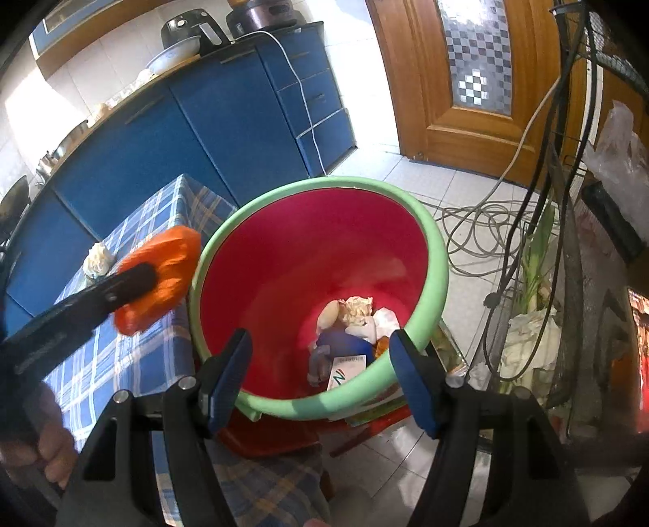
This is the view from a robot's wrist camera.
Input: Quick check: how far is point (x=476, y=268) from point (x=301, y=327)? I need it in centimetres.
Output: 63.0 cm
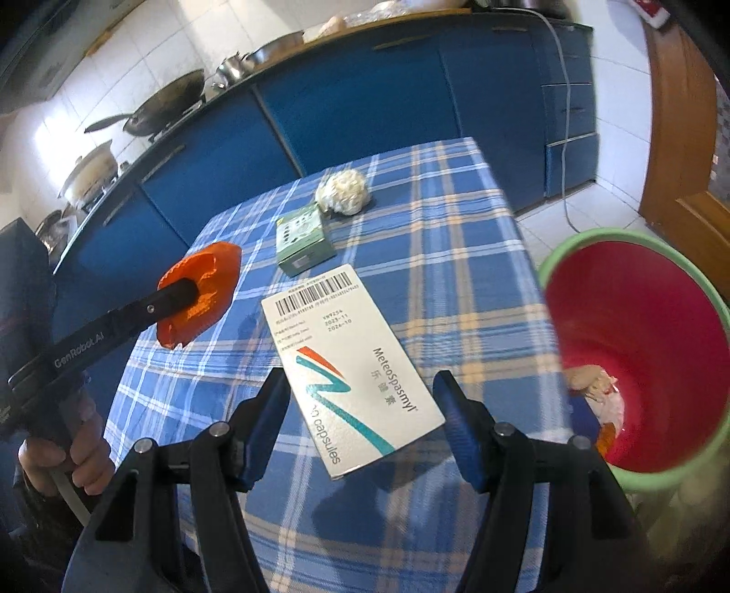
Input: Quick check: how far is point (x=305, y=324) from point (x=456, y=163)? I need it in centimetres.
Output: 30.9 cm
